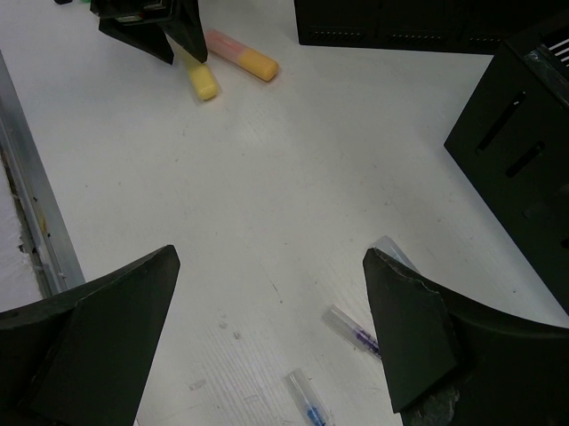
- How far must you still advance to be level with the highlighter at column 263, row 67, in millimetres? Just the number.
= 278
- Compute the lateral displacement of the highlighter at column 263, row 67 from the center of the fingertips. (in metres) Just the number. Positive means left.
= 0.018
